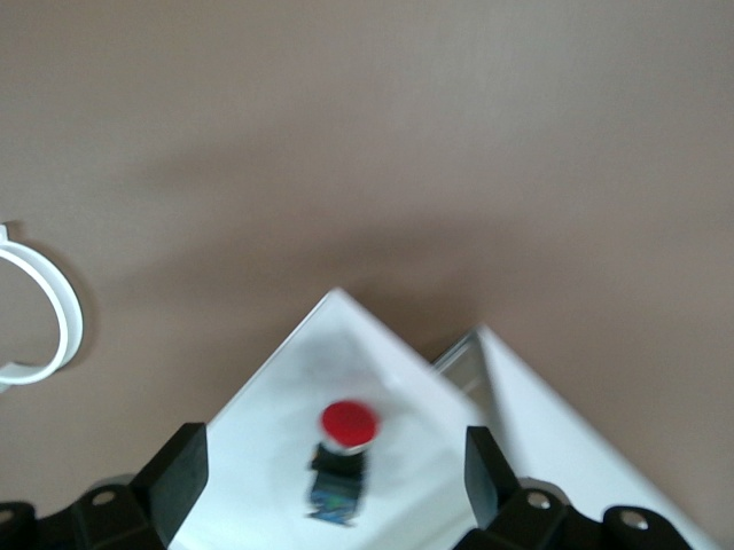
Q: Tell me the distance between the camera and the surface at (570,253). I need it in millimetres.
A: 398 mm
Q: Tell me the distance between the camera and the surface at (453,417). I need it in millimetres.
A: 283 mm
Q: Tell me the distance between the camera and the surface at (207,96). I need it in millimetres.
A: 400 mm
Q: Tell me the distance between the camera and the surface at (421,311). I need it in millimetres.
A: 430 mm
Q: Tell me the distance between the camera and the surface at (221,331). I need it in millimetres.
A: 463 mm
Q: Tell me the distance between the camera and the surface at (598,72). I need it in millimetres.
A: 357 mm
Q: Please report the distance between the lens and the surface at (642,209). I need it in millimetres.
A: 381 mm
